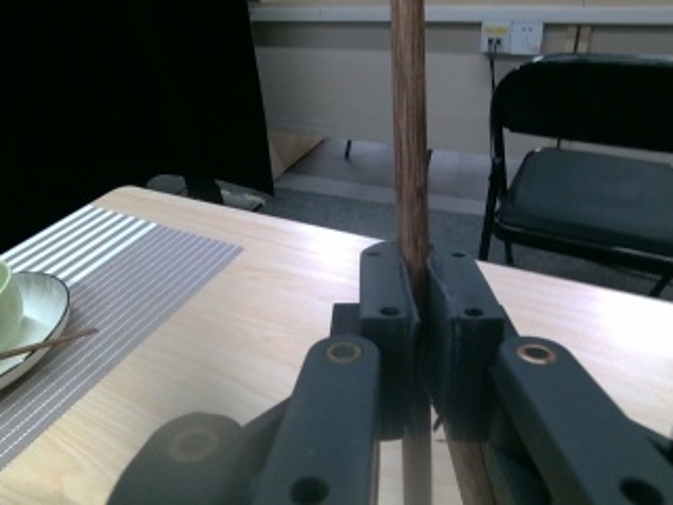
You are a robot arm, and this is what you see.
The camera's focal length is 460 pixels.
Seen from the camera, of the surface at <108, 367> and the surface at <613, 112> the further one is the surface at <613, 112>.
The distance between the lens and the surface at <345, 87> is 66.1 inches.
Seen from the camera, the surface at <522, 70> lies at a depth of 28.7 inches.
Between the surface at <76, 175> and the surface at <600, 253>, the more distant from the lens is the surface at <76, 175>.
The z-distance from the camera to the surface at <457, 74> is 56.9 inches.
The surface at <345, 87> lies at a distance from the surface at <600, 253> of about 44.4 inches.
